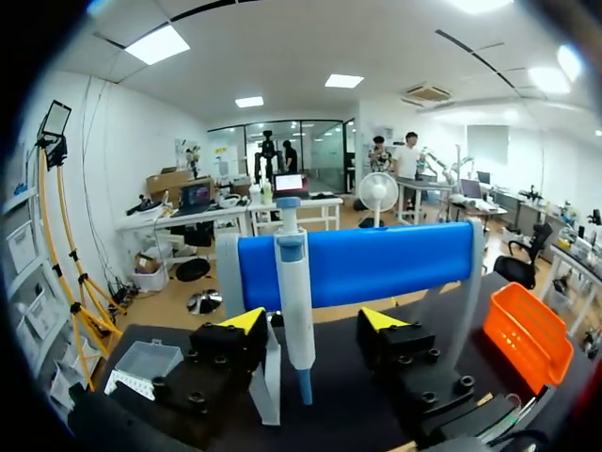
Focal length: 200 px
Could you estimate how far pixel (357, 215) is from the camera (feet)?

12.5

How far is pixel (174, 263) from where the picture was taken (feet)?

6.7

is the camera less than 20 feet away from pixel (229, 223)
Answer yes or no.

yes

Which is closest to the camera between pixel (315, 181) and pixel (168, 213)?

pixel (168, 213)

